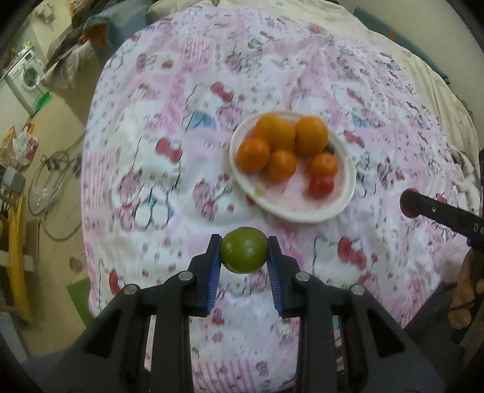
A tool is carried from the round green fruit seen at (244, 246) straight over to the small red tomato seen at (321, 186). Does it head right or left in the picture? right
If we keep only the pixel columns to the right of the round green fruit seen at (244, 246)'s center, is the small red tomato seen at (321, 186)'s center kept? yes
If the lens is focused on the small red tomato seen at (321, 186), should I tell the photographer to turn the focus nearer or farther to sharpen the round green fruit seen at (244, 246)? nearer
